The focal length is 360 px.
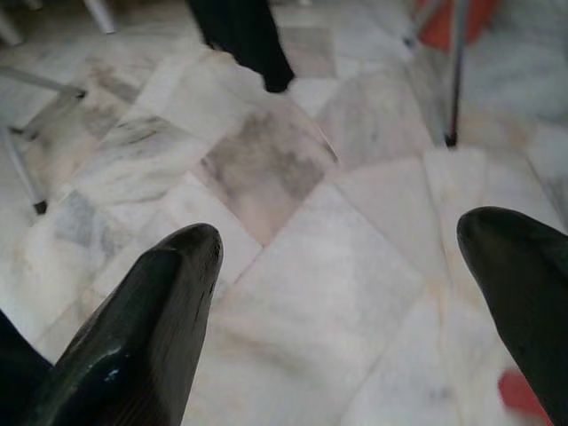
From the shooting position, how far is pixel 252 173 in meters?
0.931

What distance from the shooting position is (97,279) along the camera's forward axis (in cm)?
84.5

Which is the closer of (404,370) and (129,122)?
(404,370)

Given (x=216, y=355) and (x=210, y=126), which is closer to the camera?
(x=216, y=355)

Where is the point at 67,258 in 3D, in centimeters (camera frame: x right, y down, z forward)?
(-53.9, 12.5, 88.2)

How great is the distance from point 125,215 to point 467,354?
0.833 m

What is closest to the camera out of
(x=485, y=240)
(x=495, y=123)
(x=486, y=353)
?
(x=485, y=240)

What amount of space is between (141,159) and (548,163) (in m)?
1.039

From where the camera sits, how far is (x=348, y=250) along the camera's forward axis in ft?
2.626

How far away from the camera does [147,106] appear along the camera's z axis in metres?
1.119

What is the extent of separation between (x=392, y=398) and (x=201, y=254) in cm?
69.0

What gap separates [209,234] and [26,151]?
1272mm

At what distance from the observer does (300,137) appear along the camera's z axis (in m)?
0.967

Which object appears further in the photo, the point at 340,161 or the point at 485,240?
the point at 340,161

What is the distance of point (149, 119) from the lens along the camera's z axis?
108.7cm

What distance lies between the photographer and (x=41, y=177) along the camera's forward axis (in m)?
1.026

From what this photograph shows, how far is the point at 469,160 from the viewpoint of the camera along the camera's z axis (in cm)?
86.9

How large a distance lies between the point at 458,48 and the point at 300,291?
0.625 metres

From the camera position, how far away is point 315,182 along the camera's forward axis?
2.928 ft

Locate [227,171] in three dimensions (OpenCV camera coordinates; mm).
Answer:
(-150, -96, 943)

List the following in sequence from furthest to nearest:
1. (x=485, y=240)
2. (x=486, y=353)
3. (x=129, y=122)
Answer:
(x=129, y=122)
(x=486, y=353)
(x=485, y=240)

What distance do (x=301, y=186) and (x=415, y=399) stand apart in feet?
1.670

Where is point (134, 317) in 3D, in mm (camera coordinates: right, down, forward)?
(-24, 17, 57)
